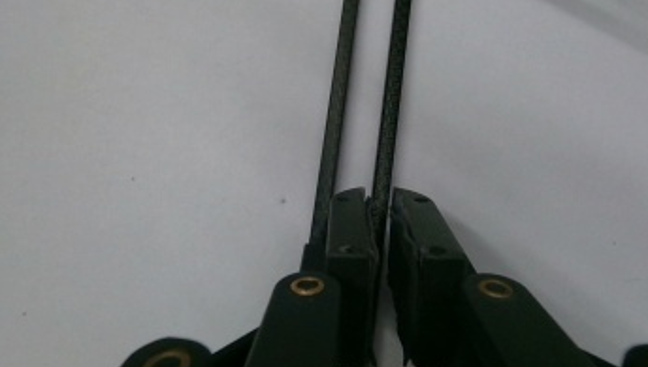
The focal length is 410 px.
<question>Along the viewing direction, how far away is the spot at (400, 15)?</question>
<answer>14.0 centimeters</answer>
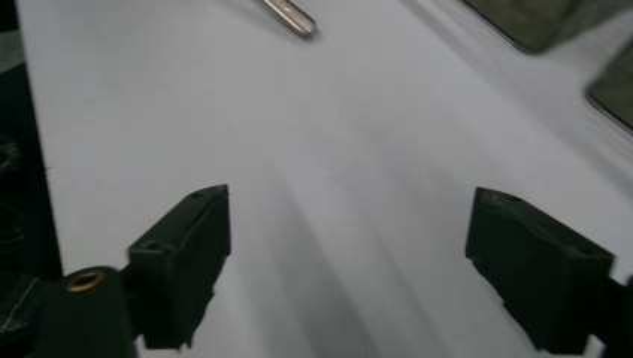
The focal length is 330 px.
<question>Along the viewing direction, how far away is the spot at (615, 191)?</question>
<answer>14.1 centimeters</answer>
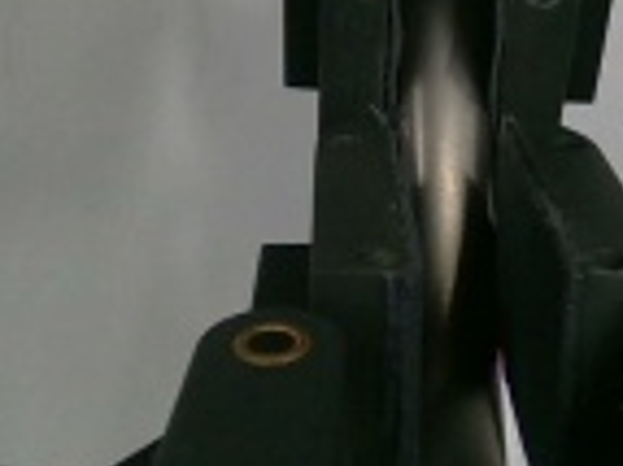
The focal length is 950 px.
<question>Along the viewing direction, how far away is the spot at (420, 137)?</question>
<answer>9.9 centimeters</answer>
